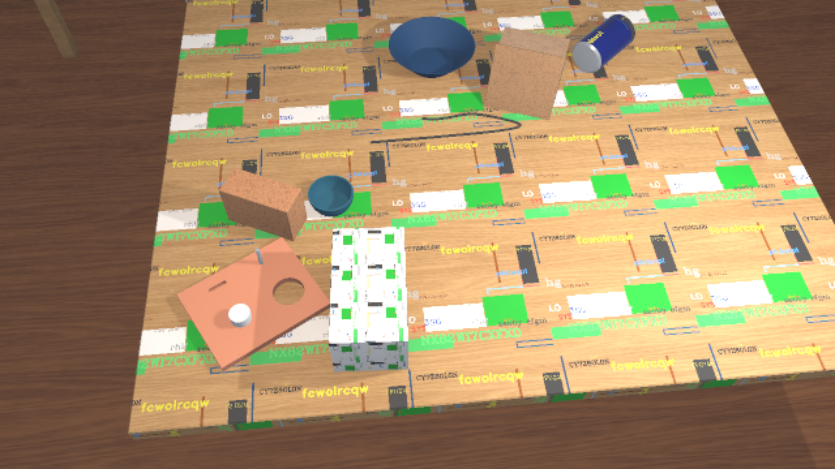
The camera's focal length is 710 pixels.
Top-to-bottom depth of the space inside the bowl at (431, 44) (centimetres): 4.4
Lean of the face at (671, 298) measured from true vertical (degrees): 90
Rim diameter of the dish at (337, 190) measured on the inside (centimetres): 7.0
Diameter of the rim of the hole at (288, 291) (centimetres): 4.8
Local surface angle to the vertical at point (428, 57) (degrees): 90
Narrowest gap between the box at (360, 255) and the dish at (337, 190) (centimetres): 8.1
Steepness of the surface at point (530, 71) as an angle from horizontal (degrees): 68
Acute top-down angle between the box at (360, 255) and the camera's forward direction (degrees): 3
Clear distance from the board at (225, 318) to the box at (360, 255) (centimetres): 0.6
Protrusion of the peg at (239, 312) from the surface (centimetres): 1.6
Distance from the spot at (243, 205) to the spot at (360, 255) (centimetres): 22.5
